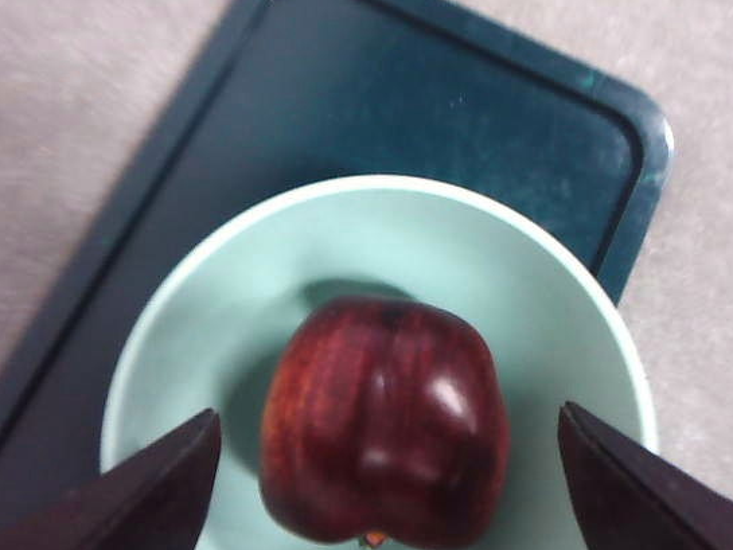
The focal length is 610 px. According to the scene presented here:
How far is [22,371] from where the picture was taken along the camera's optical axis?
0.638 ft

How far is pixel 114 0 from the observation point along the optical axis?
0.744 ft

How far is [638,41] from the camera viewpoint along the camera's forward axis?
0.23 metres

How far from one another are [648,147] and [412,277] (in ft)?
0.33

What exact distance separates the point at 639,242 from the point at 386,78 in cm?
10.6

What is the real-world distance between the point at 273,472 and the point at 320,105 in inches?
5.07

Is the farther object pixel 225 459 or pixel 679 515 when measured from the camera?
pixel 225 459

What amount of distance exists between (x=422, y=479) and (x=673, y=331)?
0.12 metres

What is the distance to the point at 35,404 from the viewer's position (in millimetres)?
194

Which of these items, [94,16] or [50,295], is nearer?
[50,295]

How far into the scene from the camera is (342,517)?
0.14 meters

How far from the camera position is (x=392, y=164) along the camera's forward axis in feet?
0.70

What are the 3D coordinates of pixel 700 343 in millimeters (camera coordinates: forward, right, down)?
(203, 113, 23)

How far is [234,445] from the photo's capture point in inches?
7.58

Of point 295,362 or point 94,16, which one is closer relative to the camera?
point 295,362

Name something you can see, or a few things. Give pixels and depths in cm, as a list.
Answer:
- plum [385, 425]: 14.2 cm
- bowl [182, 342]: 16.1 cm

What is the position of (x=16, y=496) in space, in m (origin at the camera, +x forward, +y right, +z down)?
(0.188, -0.104, 0.066)

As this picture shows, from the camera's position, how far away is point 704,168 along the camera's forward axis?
8.55 inches
